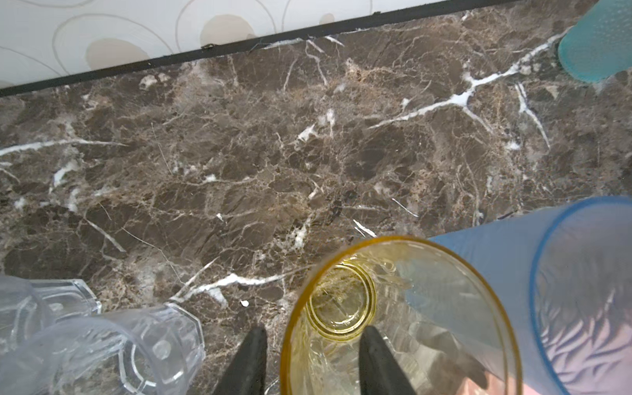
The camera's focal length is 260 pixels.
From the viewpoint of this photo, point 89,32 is two hundred thirty-five millimetres away.
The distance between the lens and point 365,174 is two hundred forty-six millimetres.
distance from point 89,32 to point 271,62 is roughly one hundred sixty-five millimetres
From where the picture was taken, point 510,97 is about two hundred seventy-two millimetres away.
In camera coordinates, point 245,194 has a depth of two hundred thirty-five millimetres.
